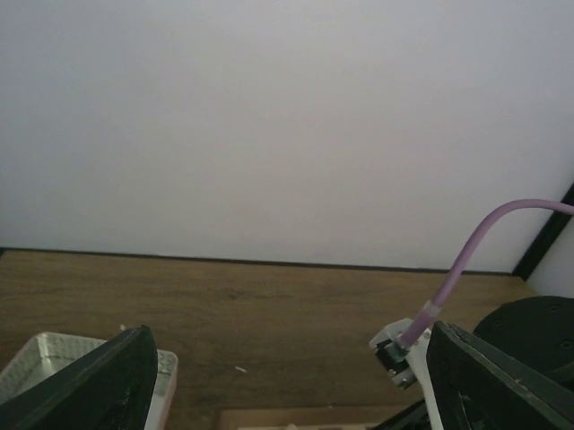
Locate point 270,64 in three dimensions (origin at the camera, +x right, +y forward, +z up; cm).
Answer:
(-3.2, 54.6, 23.9)

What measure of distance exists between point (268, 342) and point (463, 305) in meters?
0.435

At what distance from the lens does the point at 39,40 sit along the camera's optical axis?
0.473 metres

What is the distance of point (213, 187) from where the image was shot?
2.094 feet

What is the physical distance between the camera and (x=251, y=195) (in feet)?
2.170

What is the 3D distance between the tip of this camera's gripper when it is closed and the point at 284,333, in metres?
0.493

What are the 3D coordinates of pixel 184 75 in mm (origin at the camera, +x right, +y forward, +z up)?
(-161, 531, 216)

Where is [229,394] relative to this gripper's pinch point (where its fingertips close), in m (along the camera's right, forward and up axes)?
(-0.081, 0.361, -0.196)

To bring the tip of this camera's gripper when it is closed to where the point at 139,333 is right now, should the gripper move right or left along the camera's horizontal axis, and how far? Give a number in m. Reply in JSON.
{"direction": "left", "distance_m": 0.038}

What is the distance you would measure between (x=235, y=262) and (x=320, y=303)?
195 millimetres

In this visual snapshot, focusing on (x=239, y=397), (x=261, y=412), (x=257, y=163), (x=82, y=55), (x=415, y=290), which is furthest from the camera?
(x=415, y=290)

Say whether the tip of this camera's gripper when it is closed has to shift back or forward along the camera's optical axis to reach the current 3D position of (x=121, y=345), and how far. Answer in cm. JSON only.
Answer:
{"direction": "back", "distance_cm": 1.7}

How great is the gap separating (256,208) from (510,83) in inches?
20.73

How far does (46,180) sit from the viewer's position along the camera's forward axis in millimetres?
572

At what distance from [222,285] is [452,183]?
1.685 ft

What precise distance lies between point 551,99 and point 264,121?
564mm

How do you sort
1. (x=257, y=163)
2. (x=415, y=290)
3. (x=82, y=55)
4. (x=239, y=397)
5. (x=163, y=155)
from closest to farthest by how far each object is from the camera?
(x=239, y=397)
(x=82, y=55)
(x=163, y=155)
(x=257, y=163)
(x=415, y=290)

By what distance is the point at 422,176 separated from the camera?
0.714 metres

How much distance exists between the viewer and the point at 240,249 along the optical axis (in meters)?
0.722

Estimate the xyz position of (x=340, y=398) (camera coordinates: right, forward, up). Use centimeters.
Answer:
(6.9, 48.6, -25.1)

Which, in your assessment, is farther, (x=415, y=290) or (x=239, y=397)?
(x=415, y=290)

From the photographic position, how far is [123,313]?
0.529 meters

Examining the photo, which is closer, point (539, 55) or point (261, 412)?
point (261, 412)

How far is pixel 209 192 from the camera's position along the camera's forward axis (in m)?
0.641

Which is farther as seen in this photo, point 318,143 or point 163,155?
point 318,143

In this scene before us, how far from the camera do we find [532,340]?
16.7 cm

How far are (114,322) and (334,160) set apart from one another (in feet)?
1.484
